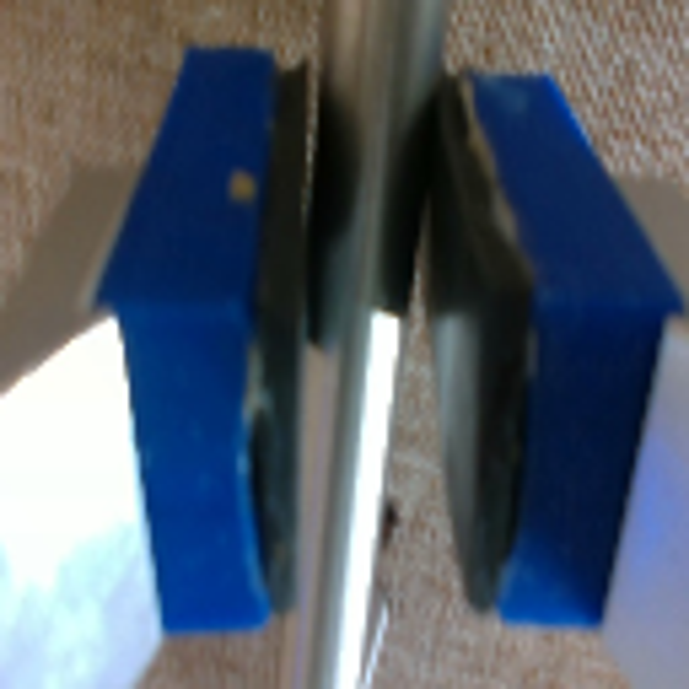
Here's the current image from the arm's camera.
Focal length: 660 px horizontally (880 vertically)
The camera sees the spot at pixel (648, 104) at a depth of 7.9 inches.
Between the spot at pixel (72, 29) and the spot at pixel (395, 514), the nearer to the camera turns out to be the spot at pixel (72, 29).
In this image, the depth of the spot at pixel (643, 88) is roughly 7.9 inches.
